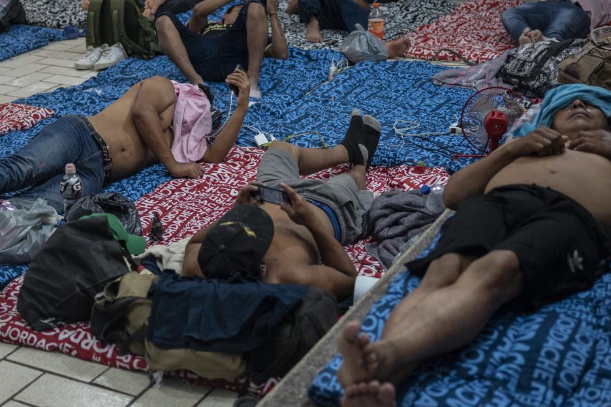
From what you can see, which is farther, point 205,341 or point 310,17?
point 310,17

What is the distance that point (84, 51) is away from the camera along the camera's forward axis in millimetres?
7323

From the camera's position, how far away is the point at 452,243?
2777 mm

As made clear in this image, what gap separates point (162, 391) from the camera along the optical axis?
306cm

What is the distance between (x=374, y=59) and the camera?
6.73 m

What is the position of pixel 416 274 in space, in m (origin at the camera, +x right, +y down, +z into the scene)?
(0.34, 0.22, 2.91)

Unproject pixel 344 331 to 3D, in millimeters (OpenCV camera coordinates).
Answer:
(93, 306, 2238)

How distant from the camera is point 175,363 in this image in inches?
118

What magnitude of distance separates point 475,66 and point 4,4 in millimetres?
4073

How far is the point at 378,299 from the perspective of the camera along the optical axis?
2.92 m

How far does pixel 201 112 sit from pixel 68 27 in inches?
135

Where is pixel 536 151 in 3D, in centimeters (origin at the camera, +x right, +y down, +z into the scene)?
(78, -18, 322)

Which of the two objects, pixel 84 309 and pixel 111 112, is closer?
pixel 84 309

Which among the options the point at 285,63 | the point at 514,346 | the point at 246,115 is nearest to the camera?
the point at 514,346

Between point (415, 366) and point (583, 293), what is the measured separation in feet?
2.30

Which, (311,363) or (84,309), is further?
(84,309)

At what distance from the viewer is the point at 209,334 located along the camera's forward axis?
2.94 m

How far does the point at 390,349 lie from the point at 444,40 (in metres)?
5.25

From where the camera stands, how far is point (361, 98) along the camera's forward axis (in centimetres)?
591

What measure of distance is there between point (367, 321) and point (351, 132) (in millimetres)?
2160

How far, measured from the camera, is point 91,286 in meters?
3.31

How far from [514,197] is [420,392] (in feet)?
2.67

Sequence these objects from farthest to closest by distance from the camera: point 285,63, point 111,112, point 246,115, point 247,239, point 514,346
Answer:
point 285,63
point 246,115
point 111,112
point 247,239
point 514,346
